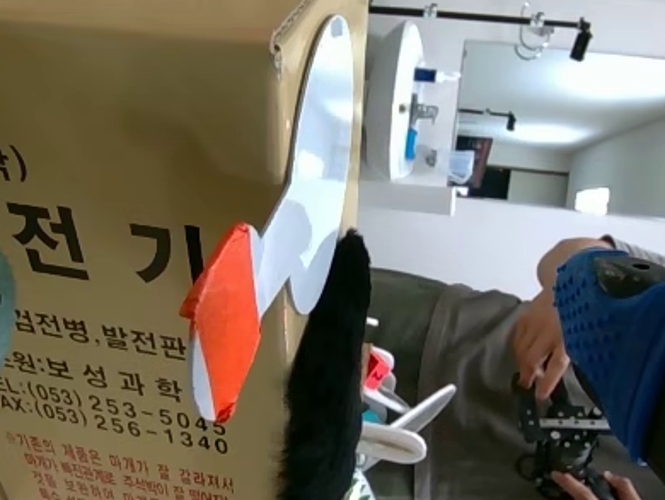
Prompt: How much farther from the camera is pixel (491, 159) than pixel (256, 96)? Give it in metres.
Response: 2.5 metres

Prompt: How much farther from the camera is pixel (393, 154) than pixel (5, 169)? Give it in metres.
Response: 2.2 metres

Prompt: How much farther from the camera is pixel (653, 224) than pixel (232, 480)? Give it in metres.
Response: 2.2 metres

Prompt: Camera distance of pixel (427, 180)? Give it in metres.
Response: 2.5 metres

